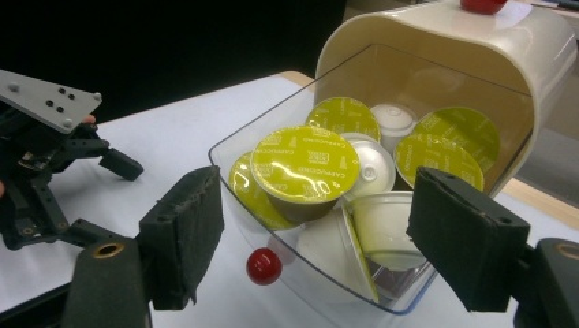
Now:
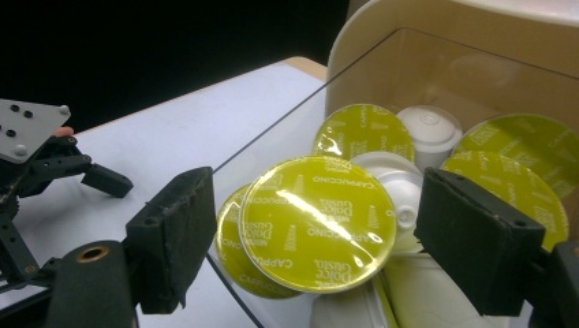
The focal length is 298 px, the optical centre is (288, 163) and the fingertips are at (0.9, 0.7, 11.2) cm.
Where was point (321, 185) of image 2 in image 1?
[308, 143]
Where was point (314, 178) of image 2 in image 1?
[304, 139]
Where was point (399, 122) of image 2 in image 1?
[370, 112]
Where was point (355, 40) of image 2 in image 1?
[338, 50]
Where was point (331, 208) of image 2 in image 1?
[315, 156]
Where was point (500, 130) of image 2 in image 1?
[442, 119]
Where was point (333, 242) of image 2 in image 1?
[315, 175]
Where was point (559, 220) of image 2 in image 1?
[478, 181]
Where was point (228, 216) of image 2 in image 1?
[239, 166]
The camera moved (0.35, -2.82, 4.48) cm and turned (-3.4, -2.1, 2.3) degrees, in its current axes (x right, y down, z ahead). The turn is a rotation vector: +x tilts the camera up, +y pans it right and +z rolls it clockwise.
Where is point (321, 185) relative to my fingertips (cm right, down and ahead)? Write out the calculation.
Same point in image 1: (308, 143)
Lens distortion: small
Without the rotation = (308, 143) rotated by (3.4, 2.1, -2.3) degrees = (318, 124)
Disparity in y = 124 − 185 = -61 px
Pixels from centre = 124 − 163 = -39 px
Depth = (focal length × move down − pixels from centre × move ahead) ÷ disparity = (298 × (-2.82) − (-39) × 4.48) ÷ (-61) = (-840.36 − (-174.72)) ÷ (-61) = -665.64 ÷ (-61) = 10.9 cm
Right of the camera = (x − centre x) × depth ÷ focal length = (321 − 288) × 10.9 ÷ 298 = 1.2 cm
Down from the camera = (y − centre y) × depth ÷ focal length = (185 − 163) × 10.9 ÷ 298 = 0.8 cm
Offset = (right, down, depth) − fingertips = (1.2, 0.8, 10.9) − (0.9, 0.7, 11.2) = (0.3, 0.1, -0.3) cm
Would closing now pinch that exact spot? yes
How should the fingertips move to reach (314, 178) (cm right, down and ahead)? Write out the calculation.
Same point in image 1: (304, 139)
Lens distortion: small
Without the rotation = (304, 139) rotated by (3.4, 2.1, -2.3) degrees = (314, 120)
Disparity in y = 120 − 178 = -58 px
Pixels from centre = 120 − 163 = -43 px
Depth = (focal length × move down − pixels from centre × move ahead) ÷ disparity = (298 × (-2.82) − (-43) × 4.48) ÷ (-58) = (-840.36 − (-192.64)) ÷ (-58) = -647.72 ÷ (-58) = 11.2 cm
Right of the camera = (x − centre x) × depth ÷ focal length = (314 − 288) × 11.2 ÷ 298 = 1.0 cm
Down from the camera = (y − centre y) × depth ÷ focal length = (178 − 163) × 11.2 ÷ 298 = 0.6 cm
Offset = (right, down, depth) − fingertips = (1.0, 0.6, 11.2) − (0.9, 0.7, 11.2) = (0.1, -0.1, 0.0) cm
Would closing now pinch that exact spot? yes
